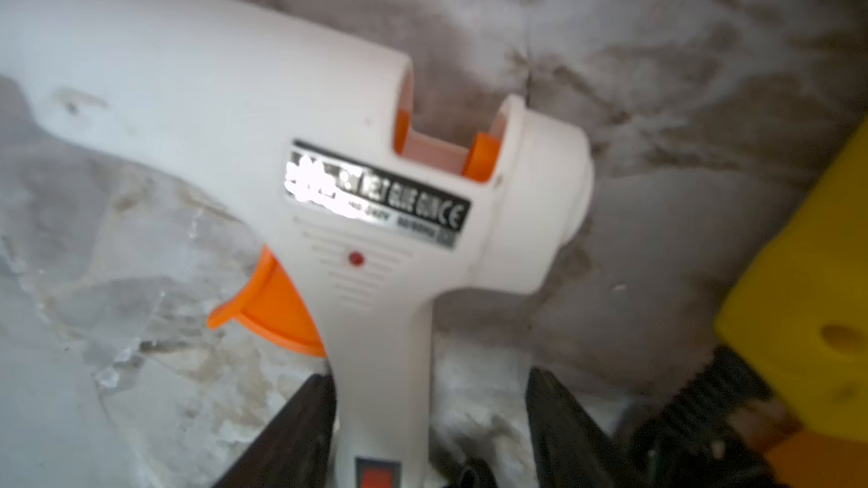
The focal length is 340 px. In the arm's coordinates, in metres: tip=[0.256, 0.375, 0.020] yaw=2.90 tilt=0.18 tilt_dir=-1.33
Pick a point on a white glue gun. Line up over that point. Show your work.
White glue gun: pixel (175, 77)
Spot straight below the gripper: (435, 388)
Offset right in the image: about -0.038 m
Offset up in the image: about 0.077 m
Image right, in the arm's axes = (cos(yaw), sin(yaw)) = (cos(2.90), sin(2.90)) = (-0.971, 0.239)
Image up, in the arm's axes = (-sin(yaw), cos(yaw)) = (-0.239, -0.971)
Move = offset right * image right + offset up * image up = -0.038 * (-0.971, 0.239) + 0.077 * (-0.239, -0.971) = (0.018, -0.084) m
Goal = tip + move = (0.256, 0.375) + (0.018, -0.084) = (0.274, 0.291) m
Length of the move = sqrt(0.018^2 + (-0.084)^2) = 0.086 m
Lined up before moving (within 0.02 m)? 0.086 >= 0.02, so no
